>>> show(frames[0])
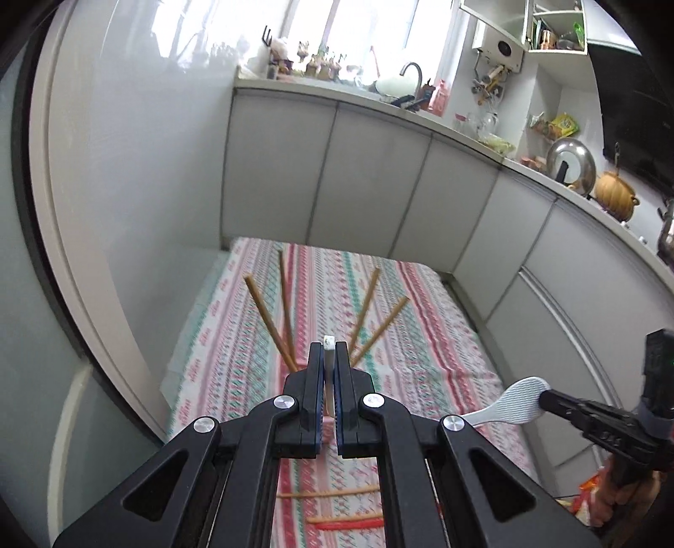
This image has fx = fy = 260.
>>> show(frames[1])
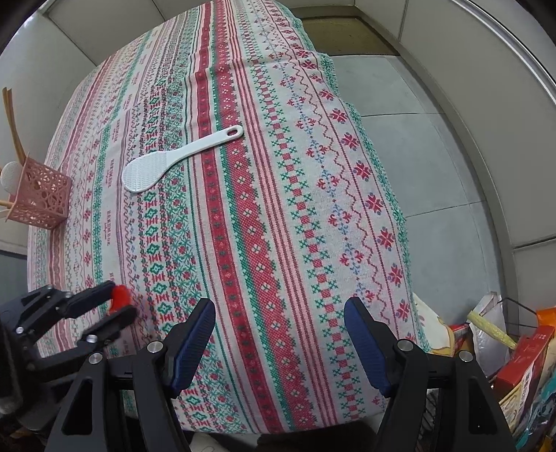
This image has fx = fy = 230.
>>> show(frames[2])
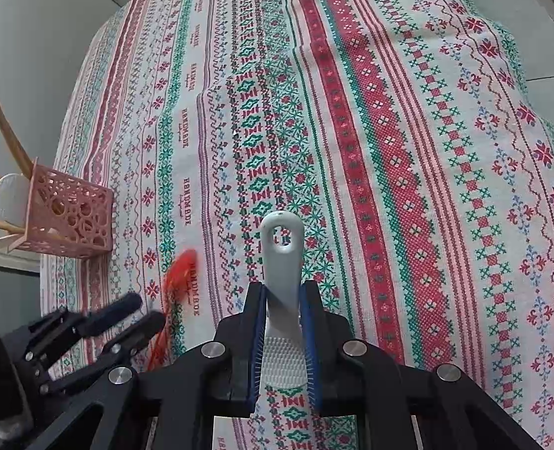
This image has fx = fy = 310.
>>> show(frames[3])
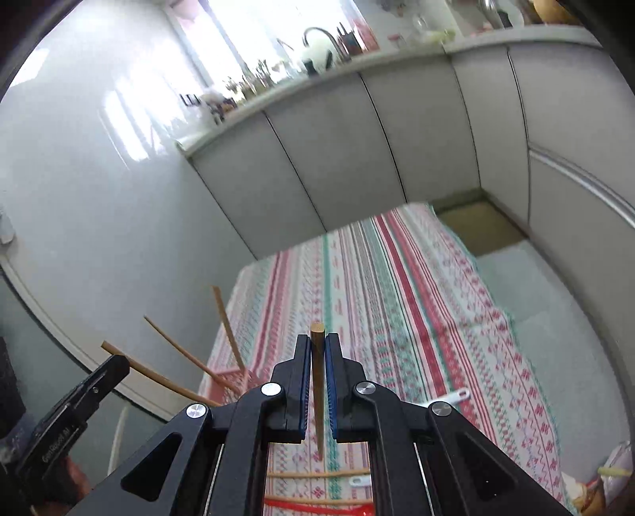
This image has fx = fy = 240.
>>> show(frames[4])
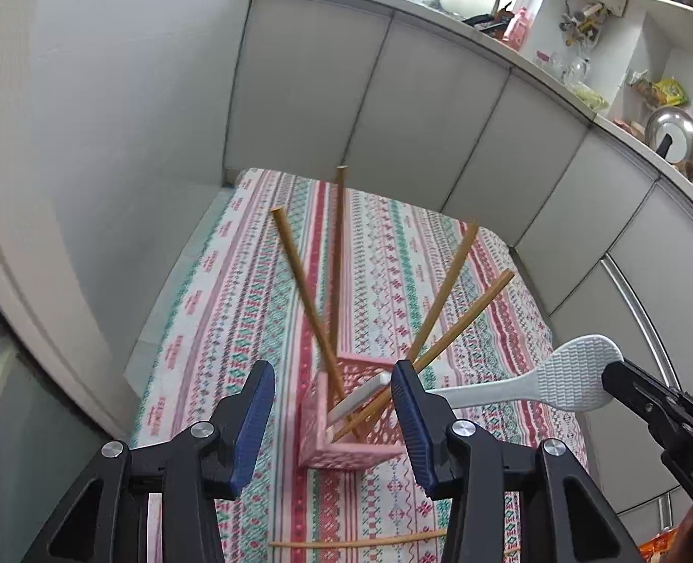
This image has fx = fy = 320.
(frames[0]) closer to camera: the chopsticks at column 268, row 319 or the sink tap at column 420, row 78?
The chopsticks

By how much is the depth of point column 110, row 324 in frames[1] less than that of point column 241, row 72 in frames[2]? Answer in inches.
4.8 inches

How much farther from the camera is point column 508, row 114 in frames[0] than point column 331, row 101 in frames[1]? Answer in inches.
35.5 inches

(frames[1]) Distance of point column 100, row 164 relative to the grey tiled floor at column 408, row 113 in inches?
28.8 inches

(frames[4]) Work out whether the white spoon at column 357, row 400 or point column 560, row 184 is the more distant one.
Point column 560, row 184

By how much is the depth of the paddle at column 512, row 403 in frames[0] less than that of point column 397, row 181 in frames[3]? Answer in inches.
29.7 inches

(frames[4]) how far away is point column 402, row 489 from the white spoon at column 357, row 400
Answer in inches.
6.7 inches

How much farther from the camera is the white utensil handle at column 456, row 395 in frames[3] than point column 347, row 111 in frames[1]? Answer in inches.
2.6 inches

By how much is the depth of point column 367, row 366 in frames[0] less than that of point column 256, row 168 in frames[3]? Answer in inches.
19.9 inches

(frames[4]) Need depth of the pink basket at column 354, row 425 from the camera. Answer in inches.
8.5 inches

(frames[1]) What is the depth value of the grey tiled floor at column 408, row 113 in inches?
20.8 inches

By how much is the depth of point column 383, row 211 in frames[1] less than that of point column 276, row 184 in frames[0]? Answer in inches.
32.2 inches

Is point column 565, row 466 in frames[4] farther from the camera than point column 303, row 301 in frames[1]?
Nope

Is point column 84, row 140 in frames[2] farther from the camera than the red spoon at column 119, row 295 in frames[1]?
Yep

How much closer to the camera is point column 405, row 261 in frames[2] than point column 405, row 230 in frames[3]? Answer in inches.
15.6 inches

